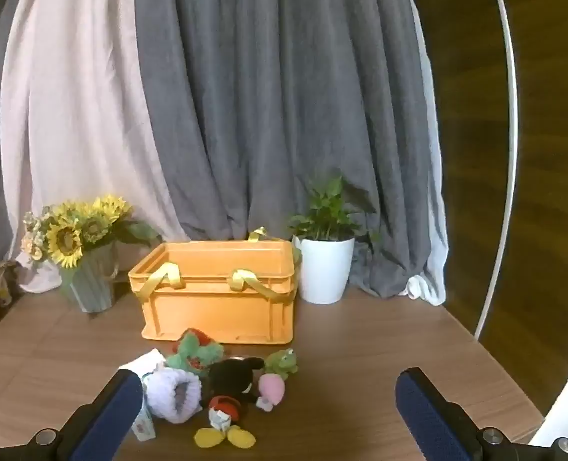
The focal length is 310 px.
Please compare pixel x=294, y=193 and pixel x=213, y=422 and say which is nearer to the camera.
Pixel x=213, y=422 is closest.
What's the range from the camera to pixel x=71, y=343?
49.6 cm from the camera.
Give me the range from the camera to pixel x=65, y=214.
Looks like 52.1 cm.
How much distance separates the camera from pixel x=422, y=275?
It's about 69.9 cm away.
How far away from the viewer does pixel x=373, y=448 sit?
30.6 cm from the camera.
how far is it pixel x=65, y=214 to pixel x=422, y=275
Roughly 82.1 cm.
